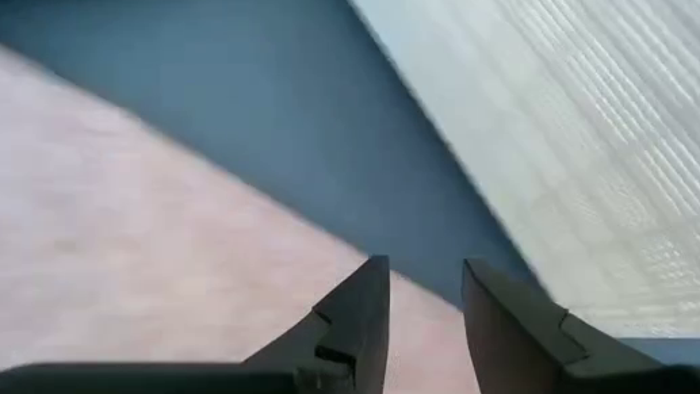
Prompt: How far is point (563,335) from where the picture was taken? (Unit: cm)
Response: The depth is 6.4cm.

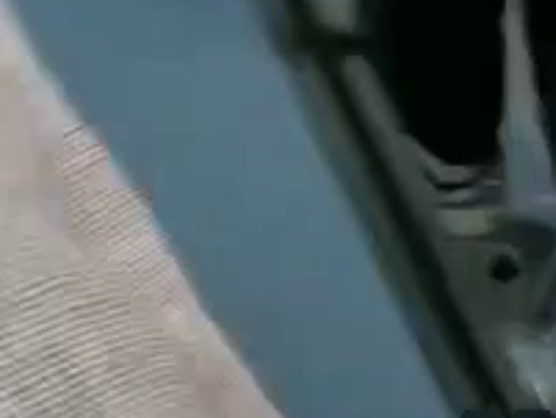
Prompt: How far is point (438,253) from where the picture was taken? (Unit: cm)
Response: The depth is 18.1cm.

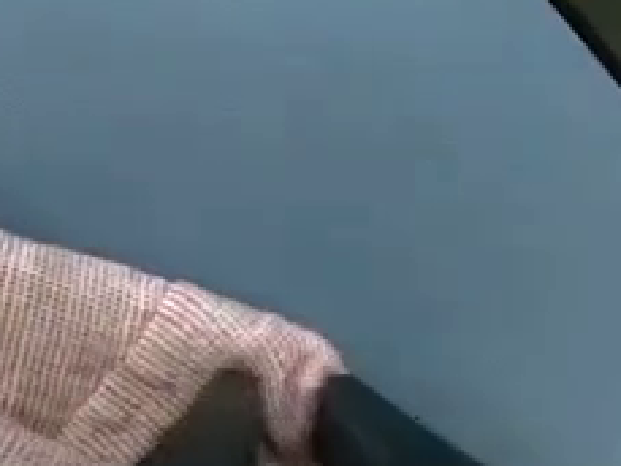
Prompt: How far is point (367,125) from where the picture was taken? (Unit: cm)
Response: The depth is 10.5cm.

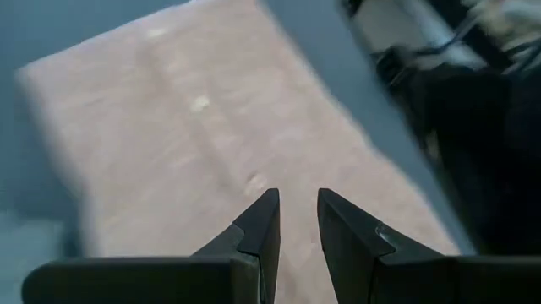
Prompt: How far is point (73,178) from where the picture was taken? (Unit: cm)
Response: The depth is 24.5cm.

